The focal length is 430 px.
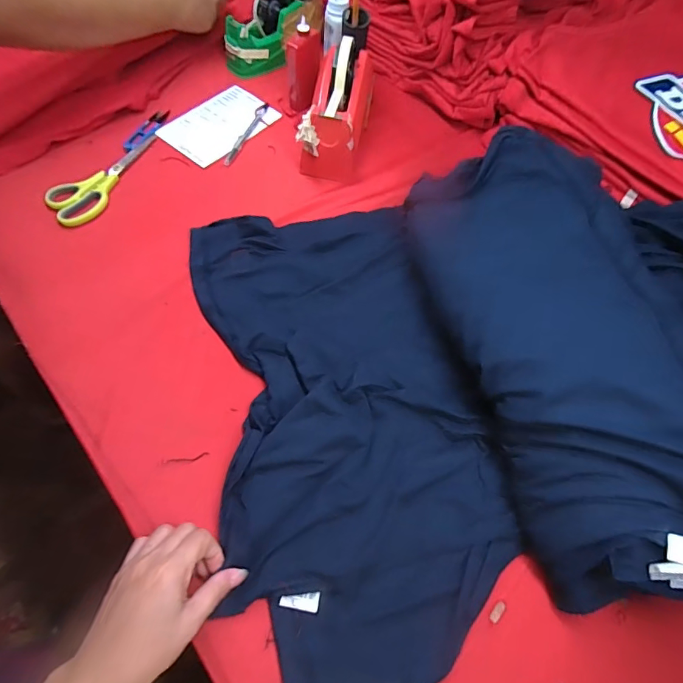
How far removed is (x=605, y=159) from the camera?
56.9 centimetres

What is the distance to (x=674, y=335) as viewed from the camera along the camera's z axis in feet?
1.243

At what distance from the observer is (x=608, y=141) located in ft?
1.822

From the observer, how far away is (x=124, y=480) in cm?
40.2

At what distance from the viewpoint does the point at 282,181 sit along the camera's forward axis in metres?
0.600

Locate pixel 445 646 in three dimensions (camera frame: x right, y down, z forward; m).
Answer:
(0.087, 0.257, 0.361)

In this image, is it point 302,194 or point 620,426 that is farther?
point 302,194

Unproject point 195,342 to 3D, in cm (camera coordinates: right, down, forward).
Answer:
(-16.5, 0.1, 48.1)

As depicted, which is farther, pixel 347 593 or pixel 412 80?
pixel 412 80

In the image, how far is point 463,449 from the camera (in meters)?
0.430

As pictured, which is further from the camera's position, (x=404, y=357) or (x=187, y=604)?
(x=404, y=357)

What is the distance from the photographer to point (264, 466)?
0.404 m

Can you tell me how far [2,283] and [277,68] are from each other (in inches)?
20.62

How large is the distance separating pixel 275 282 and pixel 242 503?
0.253 metres

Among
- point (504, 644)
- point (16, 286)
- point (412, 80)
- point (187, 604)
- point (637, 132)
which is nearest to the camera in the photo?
point (187, 604)

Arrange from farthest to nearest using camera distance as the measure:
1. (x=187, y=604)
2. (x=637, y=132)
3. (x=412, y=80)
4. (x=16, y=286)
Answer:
(x=412, y=80) → (x=637, y=132) → (x=16, y=286) → (x=187, y=604)

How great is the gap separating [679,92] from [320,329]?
0.563m

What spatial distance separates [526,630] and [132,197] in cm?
65.2

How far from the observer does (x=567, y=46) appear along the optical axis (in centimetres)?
57.4

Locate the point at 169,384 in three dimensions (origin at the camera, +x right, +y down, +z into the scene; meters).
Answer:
(-0.185, 0.046, 0.459)

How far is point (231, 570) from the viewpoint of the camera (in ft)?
1.197

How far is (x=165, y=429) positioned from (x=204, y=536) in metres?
0.127

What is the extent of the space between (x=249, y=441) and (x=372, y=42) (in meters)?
0.689
